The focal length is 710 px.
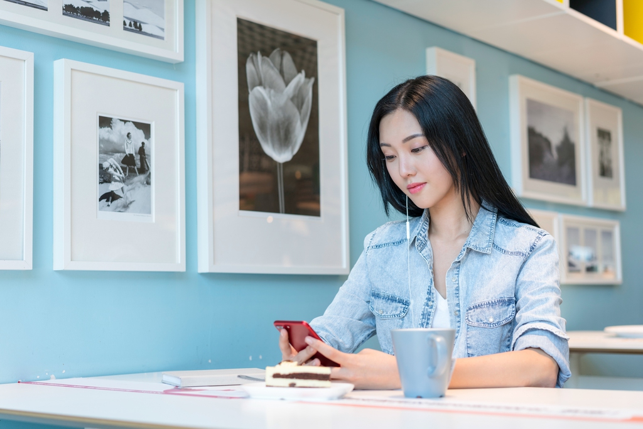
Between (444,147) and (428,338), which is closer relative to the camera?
(428,338)

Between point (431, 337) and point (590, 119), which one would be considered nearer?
point (431, 337)

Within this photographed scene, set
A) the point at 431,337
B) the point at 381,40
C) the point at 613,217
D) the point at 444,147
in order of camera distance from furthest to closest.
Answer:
the point at 613,217, the point at 381,40, the point at 444,147, the point at 431,337

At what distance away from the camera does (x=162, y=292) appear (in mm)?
1619

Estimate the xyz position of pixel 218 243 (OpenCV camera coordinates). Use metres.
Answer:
(-0.25, 0.07, 1.71)

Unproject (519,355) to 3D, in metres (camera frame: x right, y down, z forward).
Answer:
(0.31, 0.22, 1.10)

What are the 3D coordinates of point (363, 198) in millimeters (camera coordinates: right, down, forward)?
(132, -51, 2197)

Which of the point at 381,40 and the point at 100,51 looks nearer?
the point at 100,51

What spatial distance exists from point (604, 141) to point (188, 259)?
2.31 metres

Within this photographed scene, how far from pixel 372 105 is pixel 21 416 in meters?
1.55

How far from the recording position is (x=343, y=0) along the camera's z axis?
7.11ft

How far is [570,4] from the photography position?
8.46 feet

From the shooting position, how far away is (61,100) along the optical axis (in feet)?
4.76

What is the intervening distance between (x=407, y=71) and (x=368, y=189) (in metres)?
0.46

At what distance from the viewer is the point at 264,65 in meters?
1.88

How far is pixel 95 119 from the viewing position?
1512mm

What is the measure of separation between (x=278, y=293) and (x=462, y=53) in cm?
124

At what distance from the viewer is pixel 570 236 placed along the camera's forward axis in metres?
3.01

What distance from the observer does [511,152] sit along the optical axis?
2773 millimetres

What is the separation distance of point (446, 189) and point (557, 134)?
1814 mm

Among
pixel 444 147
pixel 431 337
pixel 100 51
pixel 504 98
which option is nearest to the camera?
pixel 431 337

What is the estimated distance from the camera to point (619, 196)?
3354 mm

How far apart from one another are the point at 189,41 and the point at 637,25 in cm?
188
